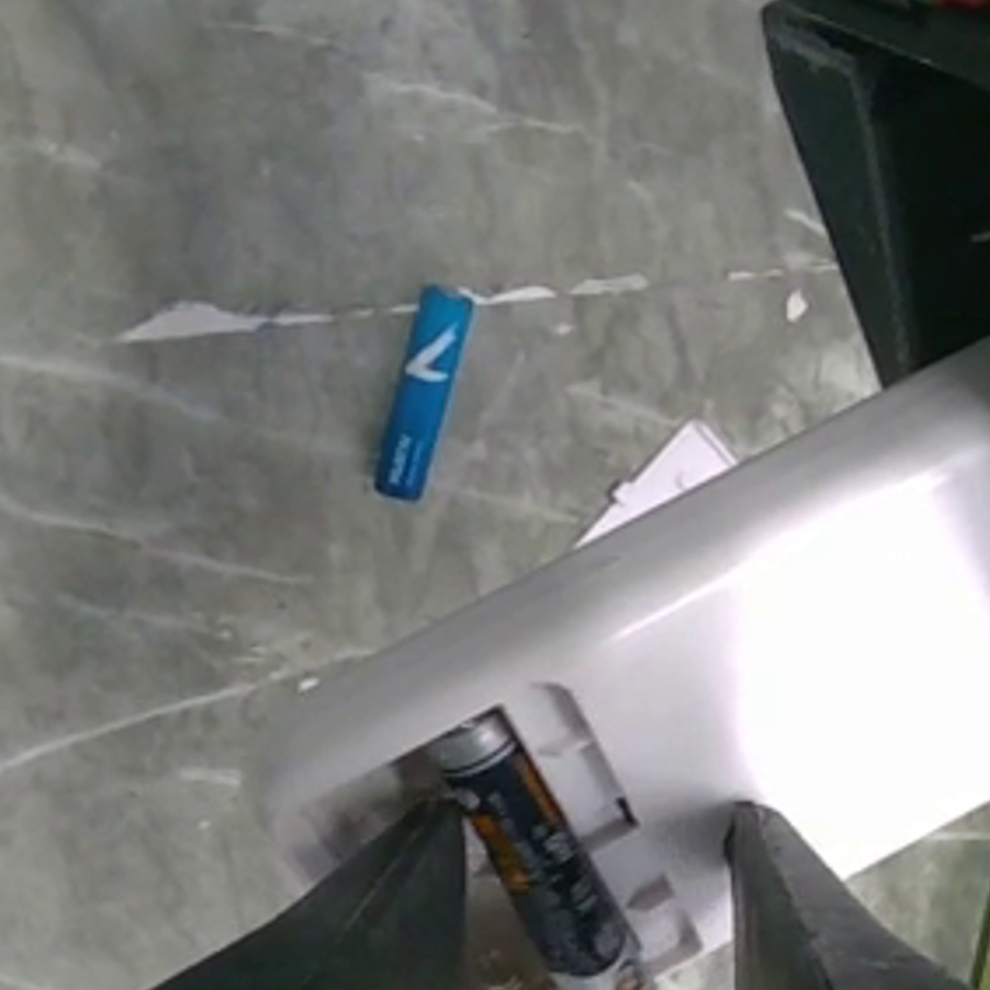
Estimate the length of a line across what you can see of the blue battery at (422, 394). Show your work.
Physical span ~ 4.3 cm
Endpoints: (395, 497), (451, 291)
Span in the image = sqrt((451 - 395)**2 + (497 - 291)**2) = 213 px
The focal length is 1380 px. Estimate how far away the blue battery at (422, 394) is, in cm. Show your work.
Distance from the camera = focal length * physical span / span in the image = 1380 * 4.3 / 213 = 27.9 cm
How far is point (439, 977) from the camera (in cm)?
13.4
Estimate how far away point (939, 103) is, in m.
0.130
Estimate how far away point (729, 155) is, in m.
0.294
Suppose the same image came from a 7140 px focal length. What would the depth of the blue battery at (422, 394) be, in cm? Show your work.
Distance from the camera = focal length * physical span / span in the image = 7140 * 4.3 / 213 = 144.1 cm
